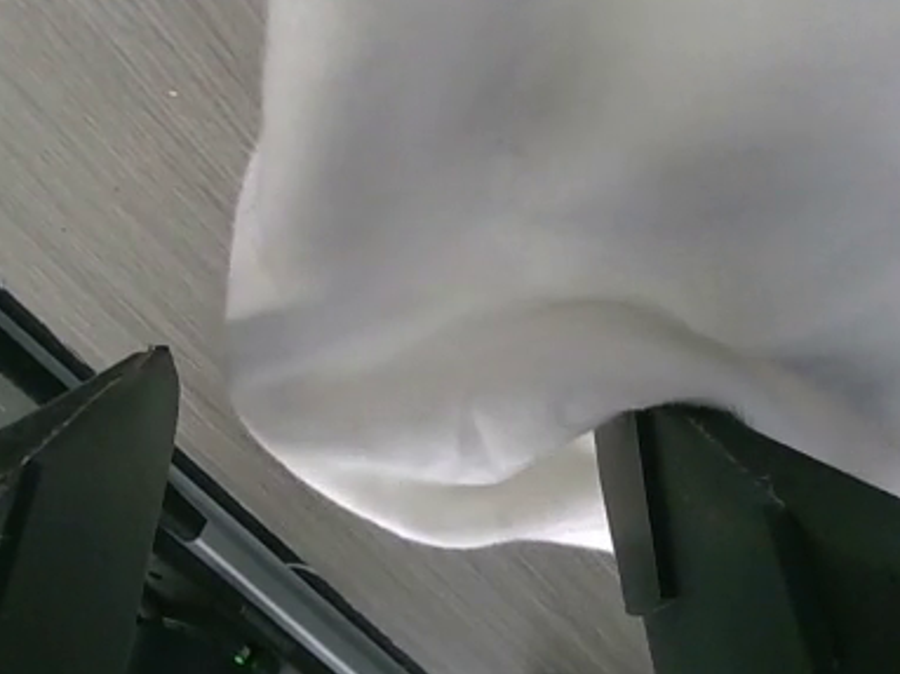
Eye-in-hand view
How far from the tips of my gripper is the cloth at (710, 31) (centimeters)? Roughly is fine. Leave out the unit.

7

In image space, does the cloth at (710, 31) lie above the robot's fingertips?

yes

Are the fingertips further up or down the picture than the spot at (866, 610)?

up

